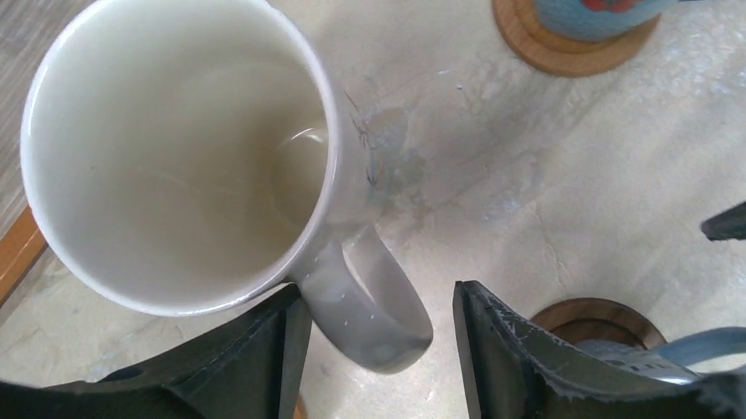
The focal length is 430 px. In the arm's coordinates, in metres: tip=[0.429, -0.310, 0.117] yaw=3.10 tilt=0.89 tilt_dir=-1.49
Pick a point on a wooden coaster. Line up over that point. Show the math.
Wooden coaster: pixel (580, 319)
Going straight down, the gripper lands at: (384, 290)
Gap right in the image ≈ 0.089 m
Gap up in the image ≈ -0.024 m
Image right, in the arm's axes = (cos(yaw), sin(yaw)) = (cos(3.10), sin(3.10)) = (-0.999, 0.042)
Image up, in the arm's axes = (-sin(yaw), cos(yaw)) = (-0.042, -0.999)
Move = gap right * image right + gap up * image up = 0.089 * (-0.999, 0.042) + (-0.024) * (-0.042, -0.999) = (-0.088, 0.028) m
Goal = tip + move = (0.429, -0.310) + (-0.088, 0.028) = (0.341, -0.282) m
Distance to move = sqrt((-0.088)^2 + 0.028^2) = 0.092 m
Lined up already (within 0.02 m)? 0.092 >= 0.02, so no
